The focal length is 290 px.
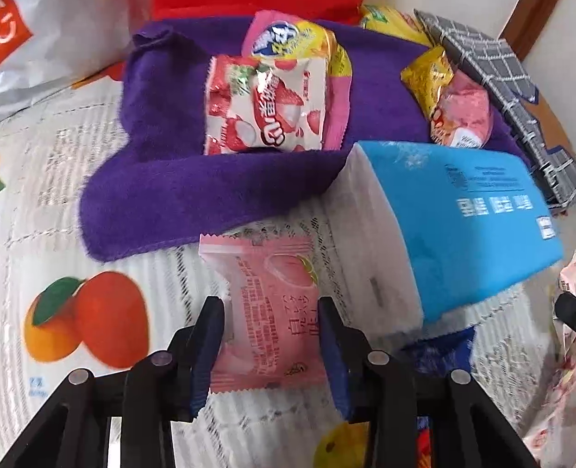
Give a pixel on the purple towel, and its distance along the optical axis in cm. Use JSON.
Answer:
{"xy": [182, 179], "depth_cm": 12.2}

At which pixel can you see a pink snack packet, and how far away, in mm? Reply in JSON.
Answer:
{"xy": [266, 308], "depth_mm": 111}

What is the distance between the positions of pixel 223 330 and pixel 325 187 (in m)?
0.09

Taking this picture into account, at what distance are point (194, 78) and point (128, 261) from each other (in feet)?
0.53

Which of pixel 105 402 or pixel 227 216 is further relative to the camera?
pixel 227 216

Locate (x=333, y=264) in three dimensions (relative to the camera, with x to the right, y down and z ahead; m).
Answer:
(0.025, 0.016, 0.154)

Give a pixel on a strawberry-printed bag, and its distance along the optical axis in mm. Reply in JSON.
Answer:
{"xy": [266, 104], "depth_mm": 153}

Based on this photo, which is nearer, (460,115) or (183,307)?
(183,307)

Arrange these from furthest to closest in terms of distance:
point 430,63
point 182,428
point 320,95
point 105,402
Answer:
point 430,63, point 320,95, point 182,428, point 105,402

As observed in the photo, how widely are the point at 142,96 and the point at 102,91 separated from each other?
9.7cm

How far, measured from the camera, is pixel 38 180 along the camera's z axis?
0.466 ft

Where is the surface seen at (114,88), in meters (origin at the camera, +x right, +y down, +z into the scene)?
(-0.153, -0.132, 0.195)

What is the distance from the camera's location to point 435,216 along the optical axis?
0.11 metres

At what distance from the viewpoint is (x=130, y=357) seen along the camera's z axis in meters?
0.11

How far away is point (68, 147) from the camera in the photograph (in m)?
0.16

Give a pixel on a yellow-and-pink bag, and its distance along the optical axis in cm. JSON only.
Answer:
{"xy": [296, 40], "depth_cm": 15.5}

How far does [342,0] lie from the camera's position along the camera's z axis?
0.22m

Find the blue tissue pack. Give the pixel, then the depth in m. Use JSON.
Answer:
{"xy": [458, 225], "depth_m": 0.108}

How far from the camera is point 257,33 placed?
0.17m

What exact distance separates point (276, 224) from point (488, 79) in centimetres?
31.5

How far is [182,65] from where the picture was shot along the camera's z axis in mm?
199

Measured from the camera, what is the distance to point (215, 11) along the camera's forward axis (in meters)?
0.21
